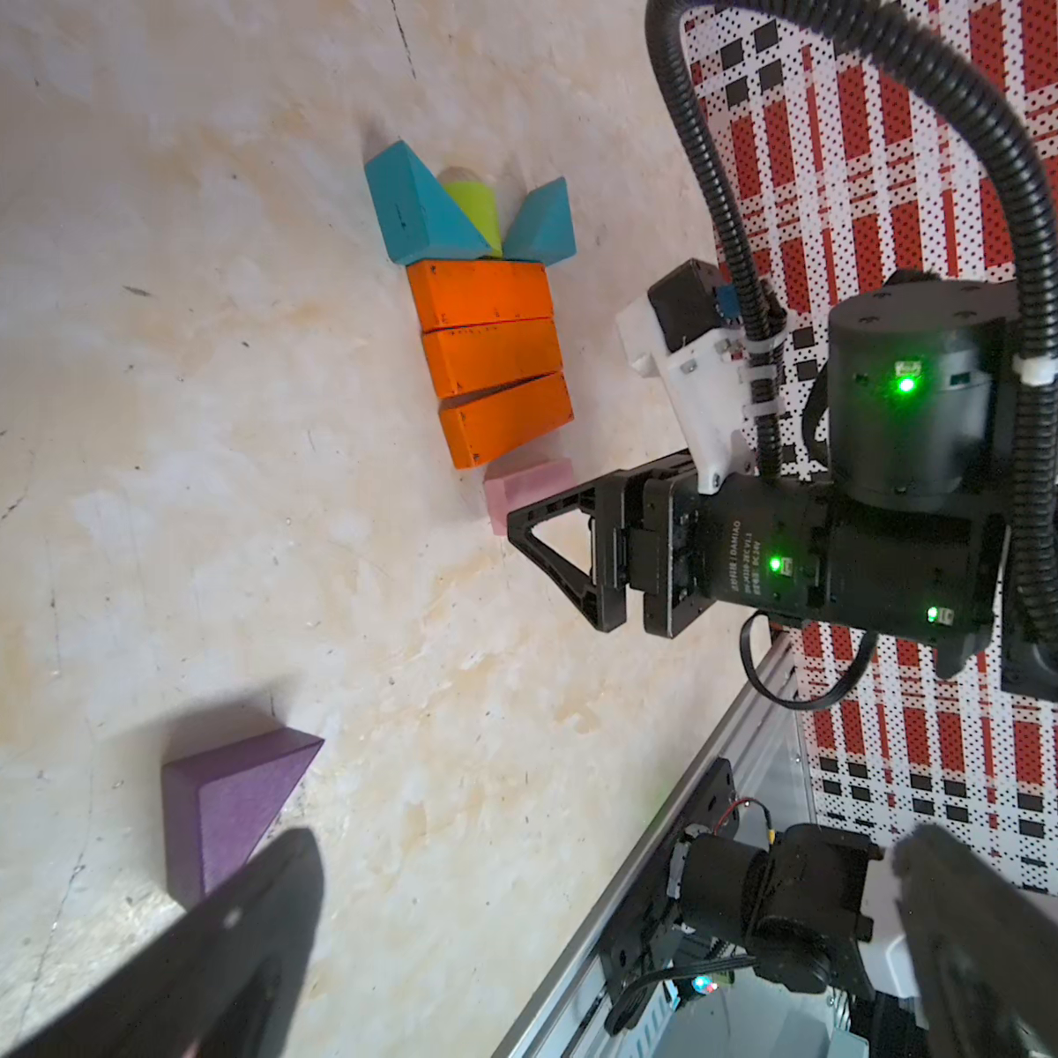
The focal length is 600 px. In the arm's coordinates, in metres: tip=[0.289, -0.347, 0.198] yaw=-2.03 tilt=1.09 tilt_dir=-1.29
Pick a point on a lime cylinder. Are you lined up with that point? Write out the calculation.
Lime cylinder: at (473, 210)
Spot straight below the gripper: (165, 746)
Offset right in the picture ~ 0.096 m
Offset up in the picture ~ 0.228 m
Picture right, in the arm's axes = (cos(yaw), sin(yaw)) = (cos(-2.03), sin(-2.03)) = (-0.443, -0.896)
Picture up, in the arm's axes = (-sin(yaw), cos(yaw)) = (0.896, -0.443)
Move = offset right * picture right + offset up * picture up = 0.096 * (-0.443, -0.896) + 0.228 * (0.896, -0.443) = (0.162, -0.187) m
Goal = tip + move = (0.289, -0.347) + (0.162, -0.187) = (0.451, -0.534) m
Length of the move = sqrt(0.162**2 + (-0.187)**2) = 0.247 m
Lined up (within 0.02 m)? 0.247 >= 0.02, so no
